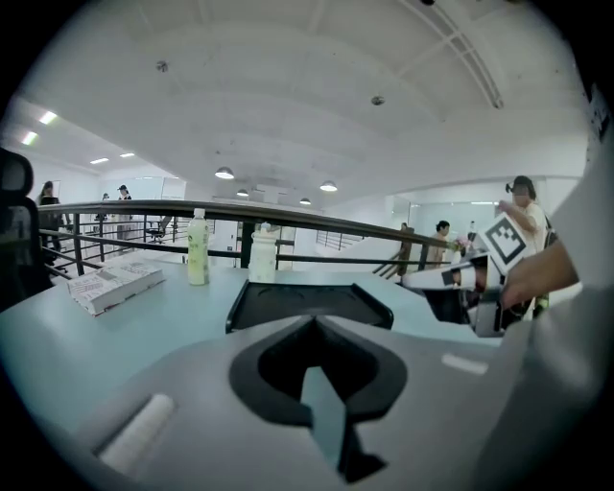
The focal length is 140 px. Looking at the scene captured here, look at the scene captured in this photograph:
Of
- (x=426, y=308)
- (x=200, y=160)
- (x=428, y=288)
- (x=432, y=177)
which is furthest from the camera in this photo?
(x=200, y=160)

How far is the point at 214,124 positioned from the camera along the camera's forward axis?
2.602m

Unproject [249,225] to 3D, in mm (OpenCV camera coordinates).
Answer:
(-294, -93, 677)

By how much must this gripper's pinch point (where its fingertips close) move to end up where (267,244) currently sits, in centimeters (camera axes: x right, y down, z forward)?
(-13.1, -5.5, 29.9)

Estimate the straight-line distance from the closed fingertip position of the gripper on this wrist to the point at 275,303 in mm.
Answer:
144

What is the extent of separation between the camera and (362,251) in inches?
113.83

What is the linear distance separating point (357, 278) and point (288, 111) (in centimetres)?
368.8

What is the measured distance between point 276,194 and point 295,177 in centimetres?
107.1

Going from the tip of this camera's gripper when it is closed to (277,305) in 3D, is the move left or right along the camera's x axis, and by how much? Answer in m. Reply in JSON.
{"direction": "left", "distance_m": 0.060}

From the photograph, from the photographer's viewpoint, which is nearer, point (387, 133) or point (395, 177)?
point (387, 133)

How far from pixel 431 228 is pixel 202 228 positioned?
17.732ft

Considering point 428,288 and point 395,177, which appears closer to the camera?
point 428,288

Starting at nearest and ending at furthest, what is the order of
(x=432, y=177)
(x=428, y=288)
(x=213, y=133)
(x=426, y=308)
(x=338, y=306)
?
(x=428, y=288) < (x=338, y=306) < (x=426, y=308) < (x=432, y=177) < (x=213, y=133)

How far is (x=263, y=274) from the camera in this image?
0.405 m

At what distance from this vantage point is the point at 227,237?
6.284 meters

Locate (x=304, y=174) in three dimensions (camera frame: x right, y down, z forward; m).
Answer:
(-0.190, -2.689, 5.156)

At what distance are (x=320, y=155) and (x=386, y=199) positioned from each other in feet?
7.979

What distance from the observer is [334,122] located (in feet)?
9.013

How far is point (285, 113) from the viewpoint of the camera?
101.09 inches

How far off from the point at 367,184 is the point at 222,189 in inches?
228.58

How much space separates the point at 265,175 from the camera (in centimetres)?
517.4

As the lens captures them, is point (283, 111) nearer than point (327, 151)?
Yes

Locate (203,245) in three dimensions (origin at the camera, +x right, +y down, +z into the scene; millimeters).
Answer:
(-304, 4, 361)

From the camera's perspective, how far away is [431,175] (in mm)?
2459

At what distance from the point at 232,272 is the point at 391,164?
442.2cm

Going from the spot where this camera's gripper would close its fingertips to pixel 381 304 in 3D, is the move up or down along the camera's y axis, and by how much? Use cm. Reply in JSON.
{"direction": "down", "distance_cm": 5.6}

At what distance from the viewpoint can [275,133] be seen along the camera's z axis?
3249 mm
